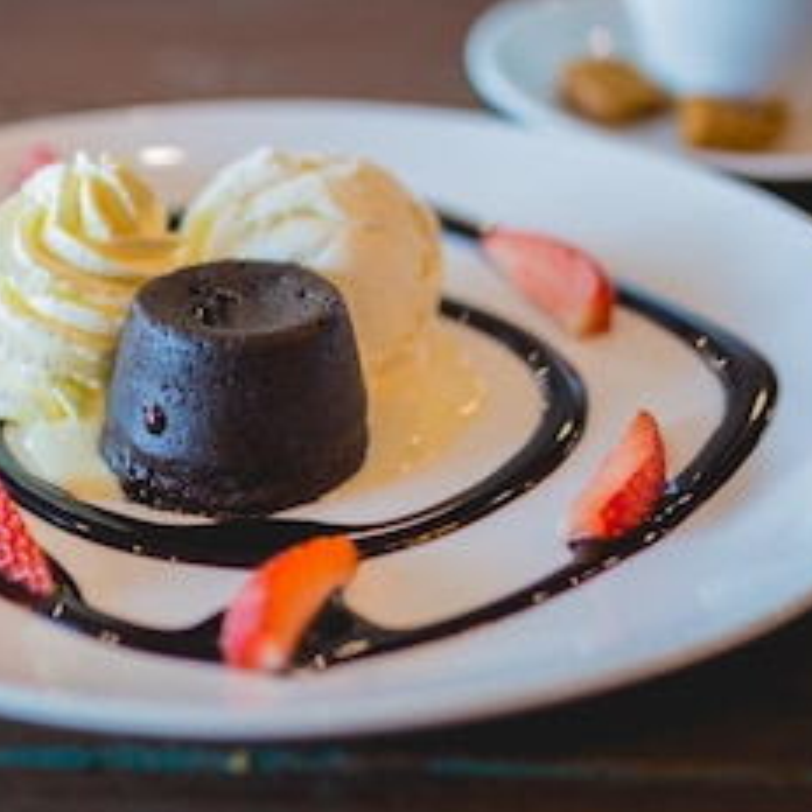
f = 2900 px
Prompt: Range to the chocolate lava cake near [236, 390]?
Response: About 0.577 meters

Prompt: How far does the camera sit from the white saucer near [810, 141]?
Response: About 0.761 meters

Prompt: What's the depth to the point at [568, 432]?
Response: About 0.602 meters

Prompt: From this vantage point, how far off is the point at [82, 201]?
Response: About 0.619 meters

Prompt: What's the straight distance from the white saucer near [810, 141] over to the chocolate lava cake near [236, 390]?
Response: About 0.244 meters

